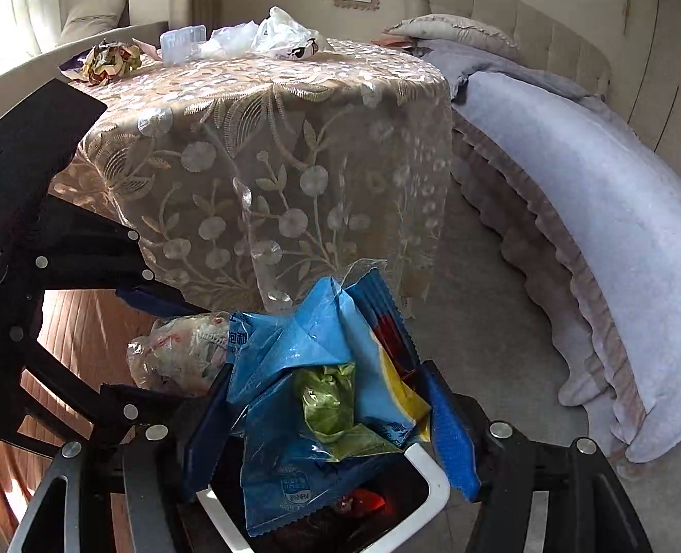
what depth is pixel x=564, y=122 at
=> 634 mm
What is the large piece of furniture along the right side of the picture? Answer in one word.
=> Bed
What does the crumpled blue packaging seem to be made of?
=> Thin plastic film
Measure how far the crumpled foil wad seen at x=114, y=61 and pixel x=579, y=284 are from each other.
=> 949 mm
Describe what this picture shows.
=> A black gripper holds crumpled blue and green wrappers over a white-rimmed bin, with a cloth-covered table and a bed behind it.
